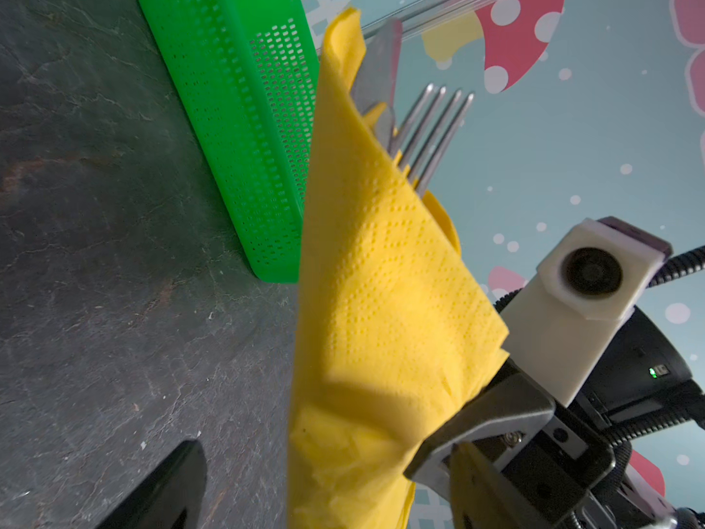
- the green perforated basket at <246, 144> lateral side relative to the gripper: left
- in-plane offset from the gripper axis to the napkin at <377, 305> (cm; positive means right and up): 1, 5
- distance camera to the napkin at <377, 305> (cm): 8
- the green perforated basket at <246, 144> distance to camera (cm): 30
